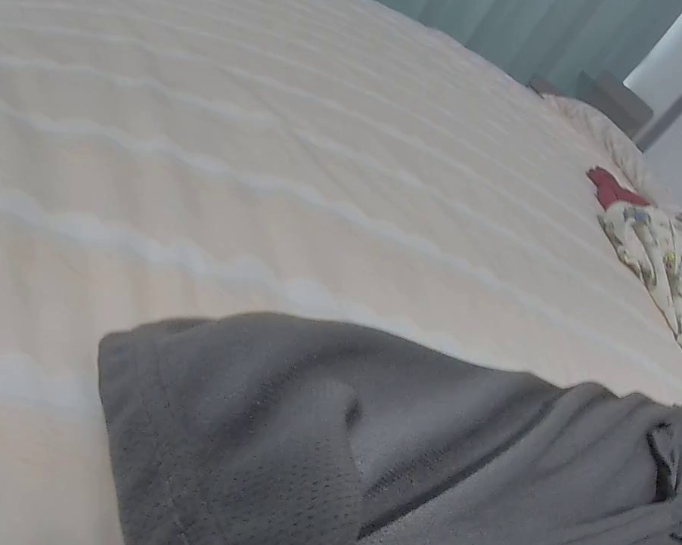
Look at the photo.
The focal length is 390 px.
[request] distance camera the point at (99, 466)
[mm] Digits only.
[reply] 92
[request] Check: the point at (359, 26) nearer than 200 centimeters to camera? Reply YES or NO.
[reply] YES
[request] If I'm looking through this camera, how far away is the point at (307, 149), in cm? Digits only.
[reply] 27.8
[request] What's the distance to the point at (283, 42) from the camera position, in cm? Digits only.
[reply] 43.2
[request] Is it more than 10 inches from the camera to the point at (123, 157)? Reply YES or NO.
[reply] NO
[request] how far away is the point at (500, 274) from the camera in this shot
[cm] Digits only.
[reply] 30.1
